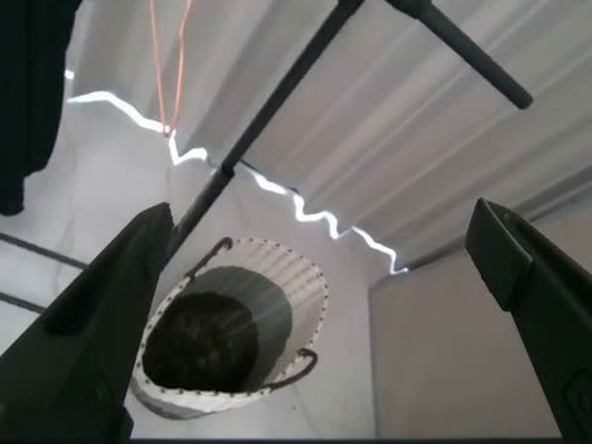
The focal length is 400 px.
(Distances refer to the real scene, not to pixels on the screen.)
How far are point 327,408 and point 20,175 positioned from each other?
117.0 centimetres

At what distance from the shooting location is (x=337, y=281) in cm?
170.1

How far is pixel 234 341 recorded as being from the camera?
1.26m

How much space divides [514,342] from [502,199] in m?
0.58

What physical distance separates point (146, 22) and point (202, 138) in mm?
447

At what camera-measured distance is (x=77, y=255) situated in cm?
118.3

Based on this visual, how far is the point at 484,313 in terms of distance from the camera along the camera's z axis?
1.36 m

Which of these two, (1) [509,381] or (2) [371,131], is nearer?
(1) [509,381]

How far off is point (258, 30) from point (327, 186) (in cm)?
69.2

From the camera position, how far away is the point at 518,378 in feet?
3.90

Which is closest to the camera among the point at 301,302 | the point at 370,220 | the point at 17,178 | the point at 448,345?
the point at 17,178

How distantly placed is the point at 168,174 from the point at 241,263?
62.0cm

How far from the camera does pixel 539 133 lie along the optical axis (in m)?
1.34

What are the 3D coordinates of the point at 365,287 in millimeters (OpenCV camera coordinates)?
(306, 291, 1782)

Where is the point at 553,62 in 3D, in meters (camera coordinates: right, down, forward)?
(0.741, -0.461, 1.150)

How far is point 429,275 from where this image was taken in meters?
1.61

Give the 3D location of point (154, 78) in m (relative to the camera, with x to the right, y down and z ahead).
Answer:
(-0.500, -0.508, 1.395)

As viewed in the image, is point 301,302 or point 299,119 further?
point 299,119

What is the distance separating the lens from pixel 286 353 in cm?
99.8

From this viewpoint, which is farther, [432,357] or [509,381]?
[432,357]

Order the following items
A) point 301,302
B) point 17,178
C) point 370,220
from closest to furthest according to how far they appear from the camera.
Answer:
point 17,178 → point 301,302 → point 370,220

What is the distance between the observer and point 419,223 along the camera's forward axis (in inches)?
70.61

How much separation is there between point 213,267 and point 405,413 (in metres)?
0.92
